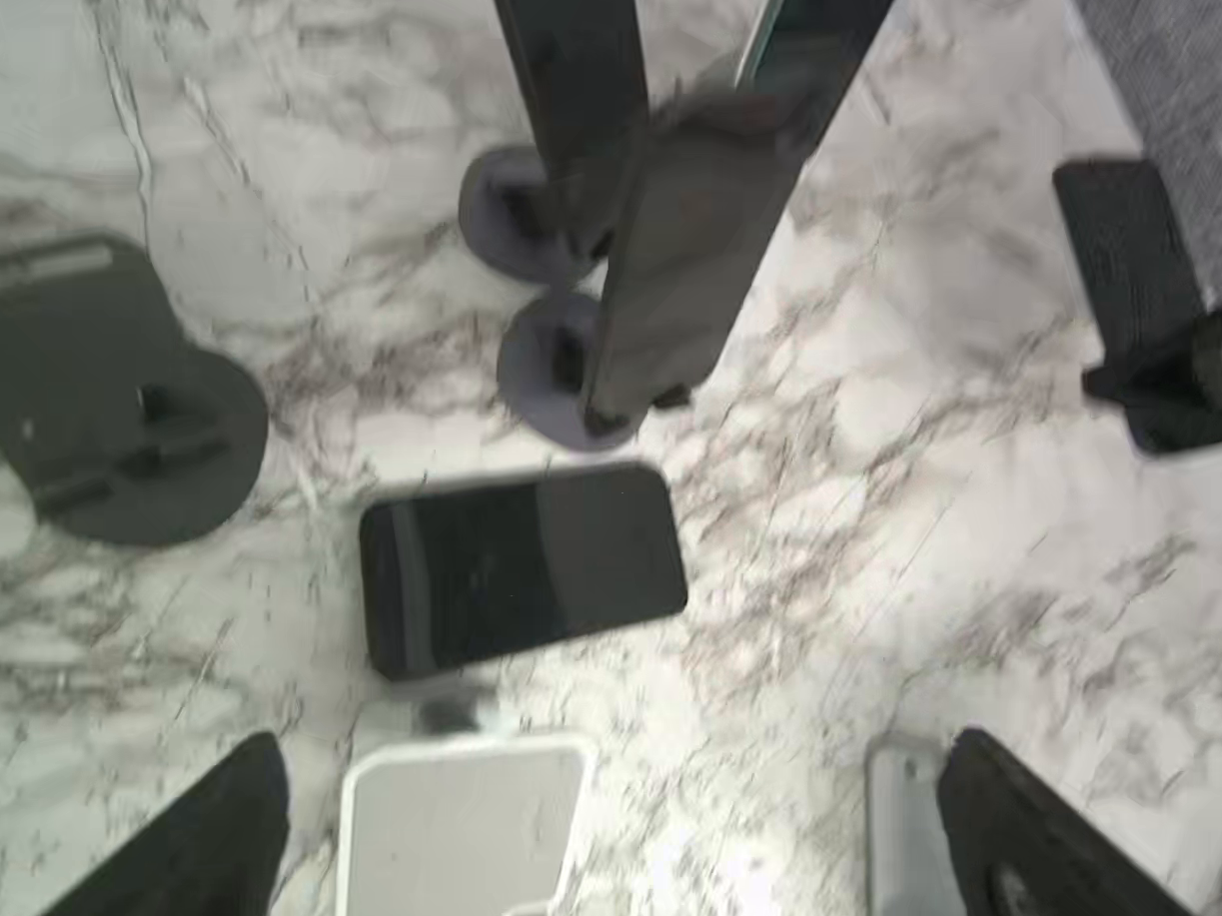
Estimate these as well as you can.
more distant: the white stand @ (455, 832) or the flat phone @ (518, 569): the flat phone
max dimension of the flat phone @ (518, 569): 0.15 m
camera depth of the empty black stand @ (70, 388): 0.21 m
